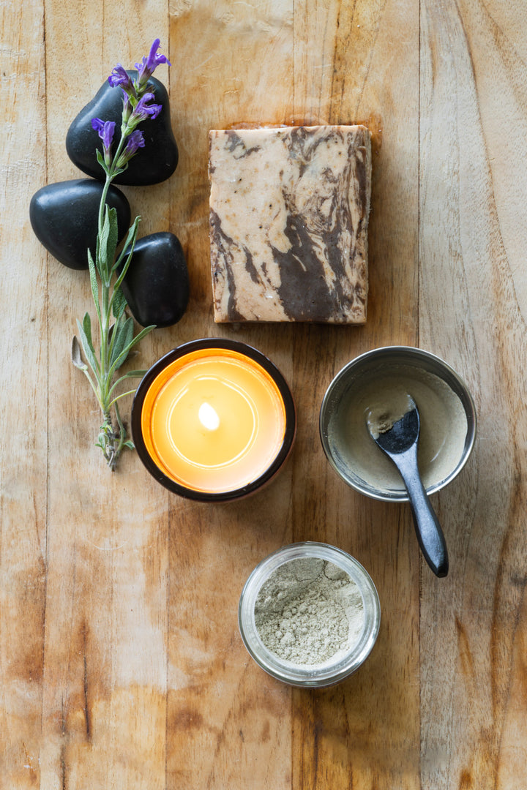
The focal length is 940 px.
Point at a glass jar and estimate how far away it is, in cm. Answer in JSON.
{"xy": [340, 657], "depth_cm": 41.1}
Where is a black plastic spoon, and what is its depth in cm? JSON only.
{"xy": [414, 485], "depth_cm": 39.9}
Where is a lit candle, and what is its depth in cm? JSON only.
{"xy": [212, 420], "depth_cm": 40.4}
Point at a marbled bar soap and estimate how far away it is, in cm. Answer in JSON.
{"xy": [289, 224], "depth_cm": 42.8}
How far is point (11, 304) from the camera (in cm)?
45.0
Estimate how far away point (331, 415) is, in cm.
41.6
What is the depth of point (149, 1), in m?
0.442
